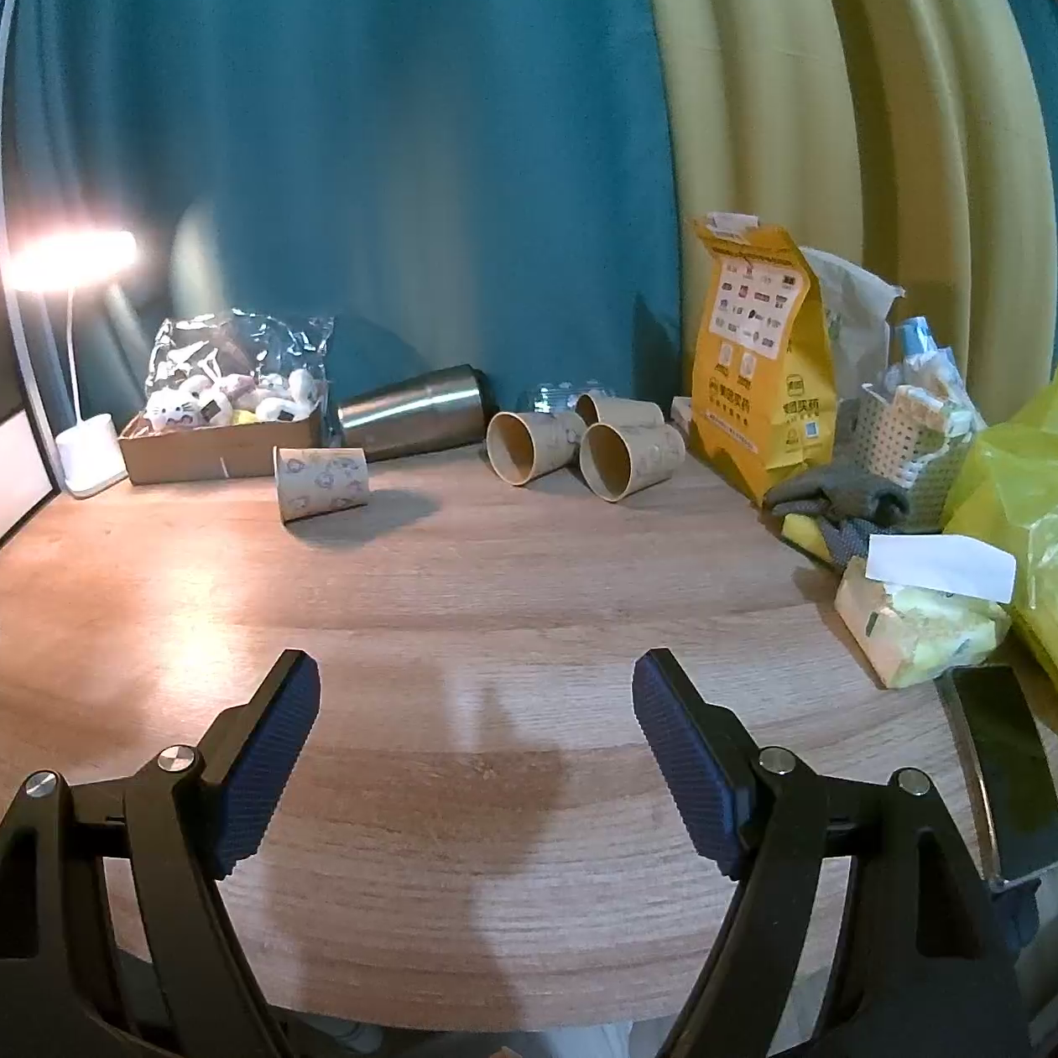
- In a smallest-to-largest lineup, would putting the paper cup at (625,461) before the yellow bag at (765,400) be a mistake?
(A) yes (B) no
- (B)
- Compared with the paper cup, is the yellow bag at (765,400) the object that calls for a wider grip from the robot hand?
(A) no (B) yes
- (B)
